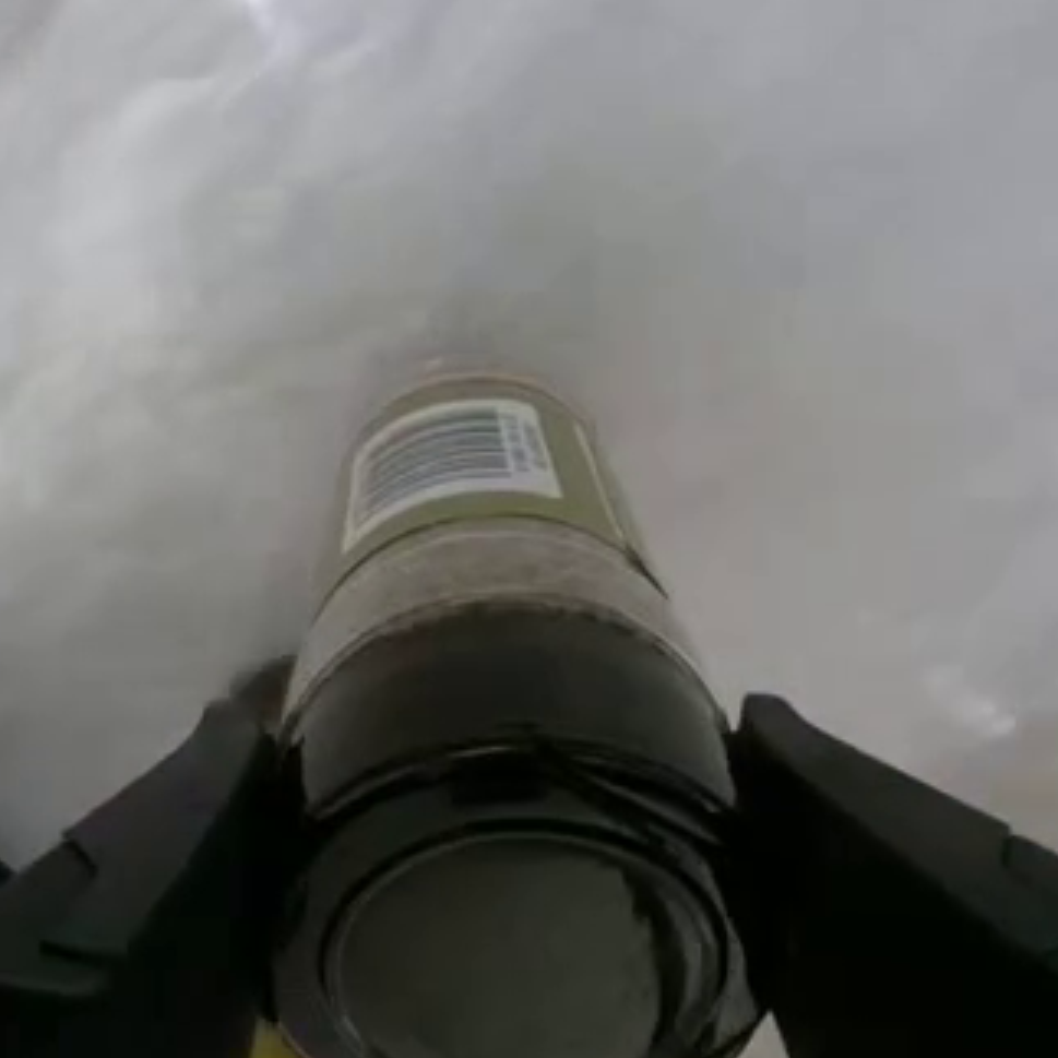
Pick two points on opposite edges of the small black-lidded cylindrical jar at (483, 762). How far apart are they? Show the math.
True size: about 3.7 cm
Edges: (299, 788), (724, 729)
Size in the image = sqrt((724 - 299)^2 + (788 - 729)^2) = 429 px
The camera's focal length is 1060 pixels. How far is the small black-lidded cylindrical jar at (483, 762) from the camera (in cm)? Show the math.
Depth = focal length * true size / size in the image = 1060 * 3.7 / 429 = 9.1 cm
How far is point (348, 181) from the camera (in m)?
0.176
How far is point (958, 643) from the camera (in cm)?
21.1
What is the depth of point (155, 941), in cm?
6.3
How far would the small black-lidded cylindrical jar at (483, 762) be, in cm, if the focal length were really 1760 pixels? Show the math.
Depth = focal length * true size / size in the image = 1760 * 3.7 / 429 = 15.2 cm
